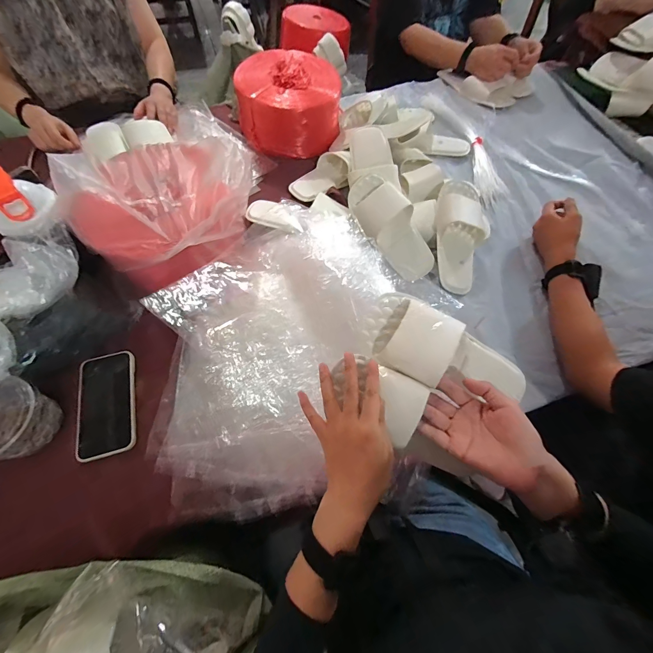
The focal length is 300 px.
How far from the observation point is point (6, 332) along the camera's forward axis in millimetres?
404

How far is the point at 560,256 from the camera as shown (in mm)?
574

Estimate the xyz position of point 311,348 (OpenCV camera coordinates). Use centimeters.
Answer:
(-2.4, 3.4, 45.9)

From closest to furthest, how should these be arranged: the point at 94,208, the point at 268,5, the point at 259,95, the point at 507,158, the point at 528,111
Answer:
1. the point at 94,208
2. the point at 259,95
3. the point at 507,158
4. the point at 528,111
5. the point at 268,5

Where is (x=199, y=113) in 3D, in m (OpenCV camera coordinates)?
(-0.329, -0.552, 0.776)

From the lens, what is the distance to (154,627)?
322 millimetres

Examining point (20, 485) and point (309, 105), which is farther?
point (309, 105)

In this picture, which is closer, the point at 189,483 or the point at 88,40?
the point at 189,483

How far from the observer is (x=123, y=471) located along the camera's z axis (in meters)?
0.44

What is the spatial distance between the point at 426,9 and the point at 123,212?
1.12 metres

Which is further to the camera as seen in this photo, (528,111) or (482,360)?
(528,111)

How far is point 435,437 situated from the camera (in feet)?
1.11

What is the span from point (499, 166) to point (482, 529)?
0.78m

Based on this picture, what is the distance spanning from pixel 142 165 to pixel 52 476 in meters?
0.52

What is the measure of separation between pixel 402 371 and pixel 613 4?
134.3cm

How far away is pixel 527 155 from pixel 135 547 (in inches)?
43.87

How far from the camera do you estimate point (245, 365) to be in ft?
1.41

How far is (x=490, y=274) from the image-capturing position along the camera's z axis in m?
0.61

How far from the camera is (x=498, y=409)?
12.91 inches

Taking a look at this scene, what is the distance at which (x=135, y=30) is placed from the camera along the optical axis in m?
0.81

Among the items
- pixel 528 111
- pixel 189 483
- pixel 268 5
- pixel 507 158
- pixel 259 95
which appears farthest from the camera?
pixel 268 5

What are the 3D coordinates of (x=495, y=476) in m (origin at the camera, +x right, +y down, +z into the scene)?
(0.173, 0.153, 0.307)

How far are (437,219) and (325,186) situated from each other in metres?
0.26
